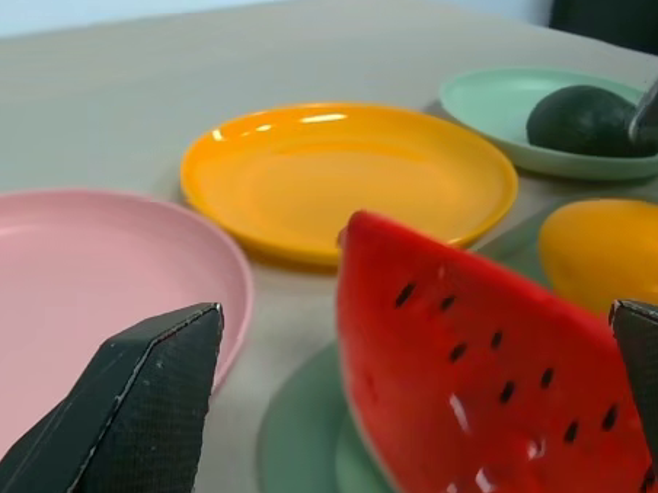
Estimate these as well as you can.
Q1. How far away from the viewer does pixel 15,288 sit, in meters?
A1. 0.259

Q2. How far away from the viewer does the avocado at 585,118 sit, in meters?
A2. 0.357

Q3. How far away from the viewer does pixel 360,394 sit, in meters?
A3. 0.165

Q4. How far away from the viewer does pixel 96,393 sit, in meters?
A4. 0.069

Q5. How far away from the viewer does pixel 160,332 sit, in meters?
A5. 0.081

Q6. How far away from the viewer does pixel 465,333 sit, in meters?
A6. 0.147

